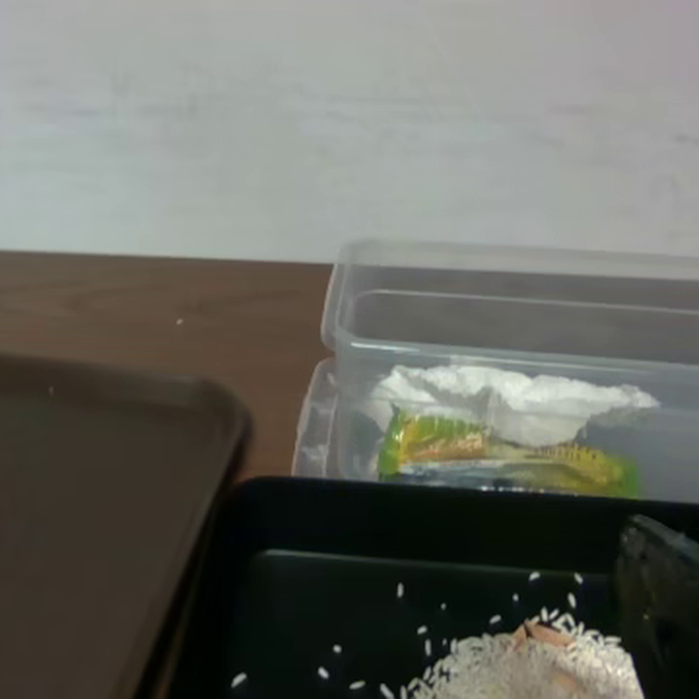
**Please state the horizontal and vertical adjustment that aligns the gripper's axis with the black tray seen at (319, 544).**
right by 13 mm, down by 144 mm

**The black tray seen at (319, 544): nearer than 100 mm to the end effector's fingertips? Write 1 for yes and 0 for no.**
0

